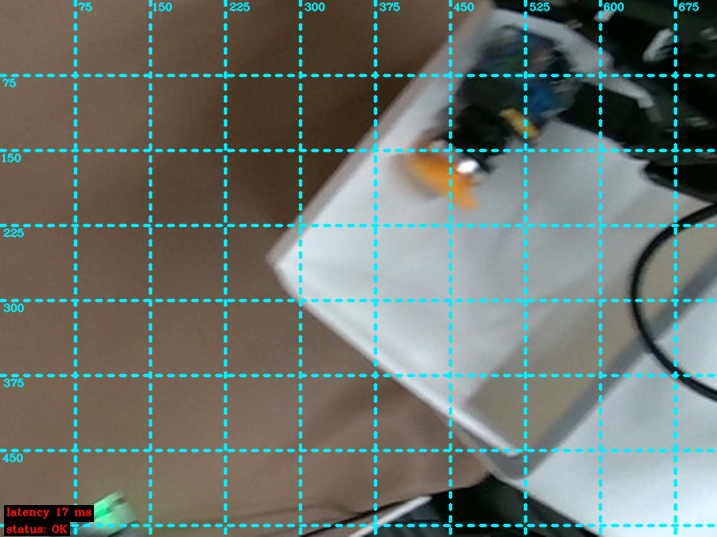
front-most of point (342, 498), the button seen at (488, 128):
the button seen at (488, 128)
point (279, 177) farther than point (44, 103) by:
11.8 centimeters
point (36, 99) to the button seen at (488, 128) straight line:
28.7 centimeters
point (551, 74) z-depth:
35.3 centimeters
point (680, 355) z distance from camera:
41.7 centimeters
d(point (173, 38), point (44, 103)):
9.5 centimeters
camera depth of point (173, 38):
48.0 centimeters
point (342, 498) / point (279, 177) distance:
42.3 centimeters
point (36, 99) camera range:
45.5 centimeters
